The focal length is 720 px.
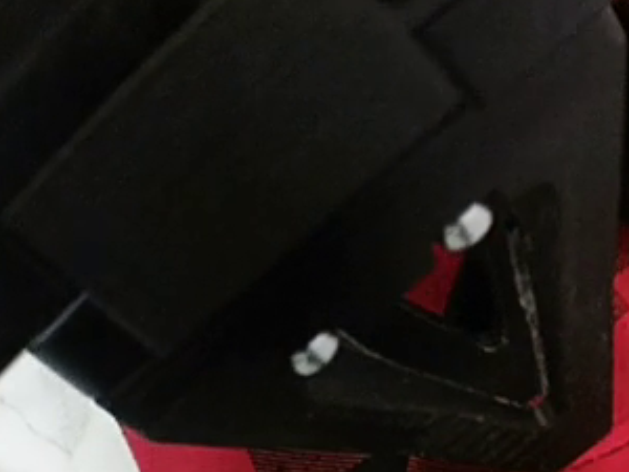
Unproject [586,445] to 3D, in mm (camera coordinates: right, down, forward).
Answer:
(47, 35, 116)

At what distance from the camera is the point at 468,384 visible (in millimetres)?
106

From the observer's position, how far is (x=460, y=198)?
0.07 metres

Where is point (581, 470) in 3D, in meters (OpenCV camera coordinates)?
(0.048, 0.041, 0.118)

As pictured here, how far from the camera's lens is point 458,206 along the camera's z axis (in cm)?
7.6

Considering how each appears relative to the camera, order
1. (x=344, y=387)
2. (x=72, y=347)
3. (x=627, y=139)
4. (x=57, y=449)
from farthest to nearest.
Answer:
(x=57, y=449)
(x=627, y=139)
(x=344, y=387)
(x=72, y=347)

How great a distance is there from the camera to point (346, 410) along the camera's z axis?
90mm

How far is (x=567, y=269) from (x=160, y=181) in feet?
0.20

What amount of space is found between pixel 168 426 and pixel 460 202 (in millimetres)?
41

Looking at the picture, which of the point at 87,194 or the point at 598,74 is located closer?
the point at 87,194

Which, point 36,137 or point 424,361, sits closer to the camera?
point 36,137

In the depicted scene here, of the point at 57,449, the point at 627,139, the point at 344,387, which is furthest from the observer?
the point at 57,449

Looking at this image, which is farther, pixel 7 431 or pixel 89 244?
pixel 7 431

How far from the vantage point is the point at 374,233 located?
0.244 ft

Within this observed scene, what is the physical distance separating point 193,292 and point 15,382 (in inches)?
6.83

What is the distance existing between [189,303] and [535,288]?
60 mm

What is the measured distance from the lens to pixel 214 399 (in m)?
0.08

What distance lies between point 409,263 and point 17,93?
48 millimetres

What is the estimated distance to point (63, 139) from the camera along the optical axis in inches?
1.69

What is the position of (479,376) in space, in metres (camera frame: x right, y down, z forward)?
(0.025, 0.021, 0.108)

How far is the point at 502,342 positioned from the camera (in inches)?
4.30

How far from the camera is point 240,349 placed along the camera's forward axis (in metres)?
0.08
